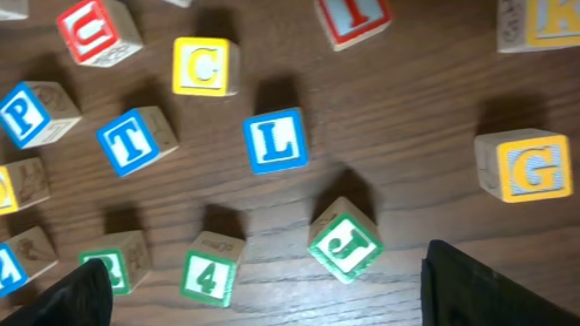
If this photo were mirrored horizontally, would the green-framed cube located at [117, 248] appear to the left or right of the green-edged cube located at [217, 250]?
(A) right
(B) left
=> A
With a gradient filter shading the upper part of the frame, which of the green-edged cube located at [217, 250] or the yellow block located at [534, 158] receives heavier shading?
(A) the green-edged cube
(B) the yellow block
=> B
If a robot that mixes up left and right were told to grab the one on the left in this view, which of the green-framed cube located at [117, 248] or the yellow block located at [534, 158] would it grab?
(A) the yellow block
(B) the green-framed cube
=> A
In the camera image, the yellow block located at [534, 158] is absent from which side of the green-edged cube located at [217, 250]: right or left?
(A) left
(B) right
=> A
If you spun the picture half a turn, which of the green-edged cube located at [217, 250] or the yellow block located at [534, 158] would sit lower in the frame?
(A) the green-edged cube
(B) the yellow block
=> B
